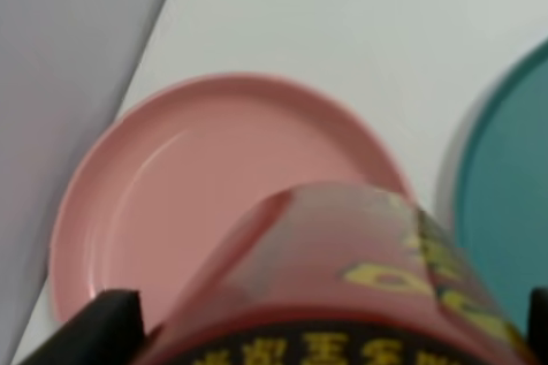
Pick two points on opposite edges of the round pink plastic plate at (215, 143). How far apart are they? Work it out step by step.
Real span: about 18.3 cm
Edge pixels: (50, 265), (346, 112)
Span in the image = sqrt((346 - 50)^2 + (265 - 112)^2) = 333 px
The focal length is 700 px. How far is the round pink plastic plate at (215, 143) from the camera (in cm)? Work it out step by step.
Distance from the camera = focal length * real span / span in the image = 700 * 18.3 / 333 = 38.5 cm
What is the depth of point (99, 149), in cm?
38.9
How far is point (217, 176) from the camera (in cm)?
39.4
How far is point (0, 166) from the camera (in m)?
0.34
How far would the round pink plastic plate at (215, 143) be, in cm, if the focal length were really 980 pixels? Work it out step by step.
Distance from the camera = focal length * real span / span in the image = 980 * 18.3 / 333 = 53.9 cm
